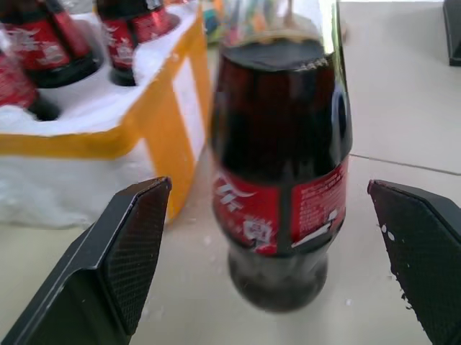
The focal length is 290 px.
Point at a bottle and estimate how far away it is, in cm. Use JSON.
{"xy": [287, 188], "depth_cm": 9.4}
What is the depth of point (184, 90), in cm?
20.0
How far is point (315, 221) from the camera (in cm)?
10.4
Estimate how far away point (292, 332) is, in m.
0.157
